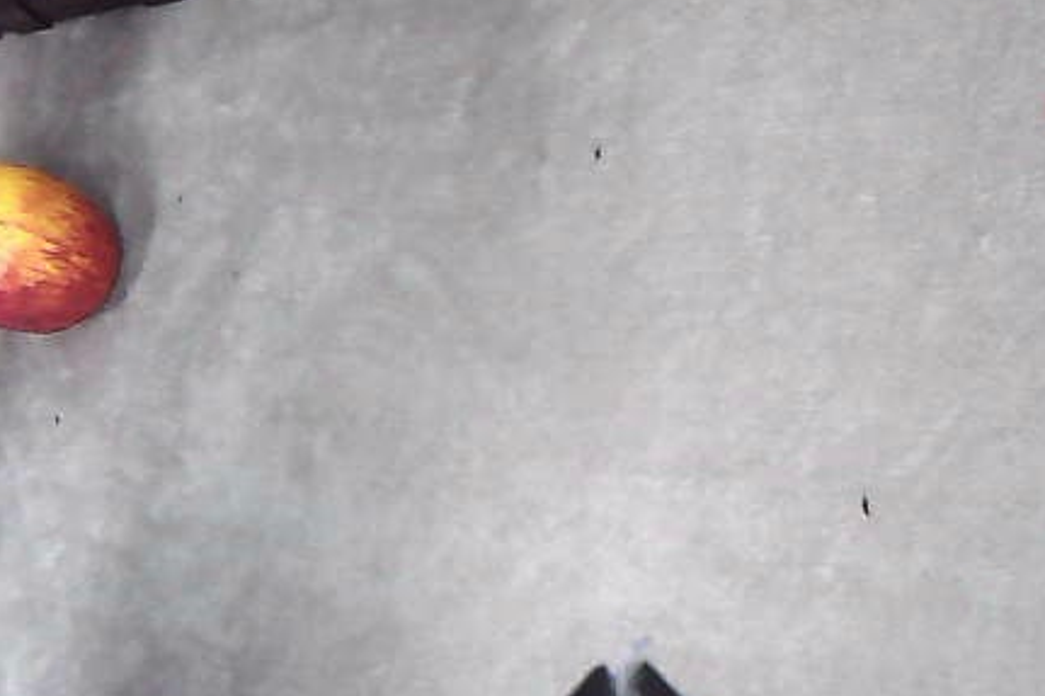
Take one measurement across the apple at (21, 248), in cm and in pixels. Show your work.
True span ≈ 7.2 cm
Edge pixels: (1, 329), (41, 169)
Span in pixels = √((41 - 1)² + (329 - 169)²) = 165 px
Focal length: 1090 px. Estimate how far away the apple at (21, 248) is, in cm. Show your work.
Depth = focal length × true span / span in pixels = 1090 × 7.2 / 165 = 47.6 cm
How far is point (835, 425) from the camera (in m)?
0.356
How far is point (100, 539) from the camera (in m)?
0.502
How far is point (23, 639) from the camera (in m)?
0.519
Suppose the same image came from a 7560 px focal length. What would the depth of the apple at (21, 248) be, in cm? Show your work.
Depth = focal length × true span / span in pixels = 7560 × 7.2 / 165 = 329.9 cm
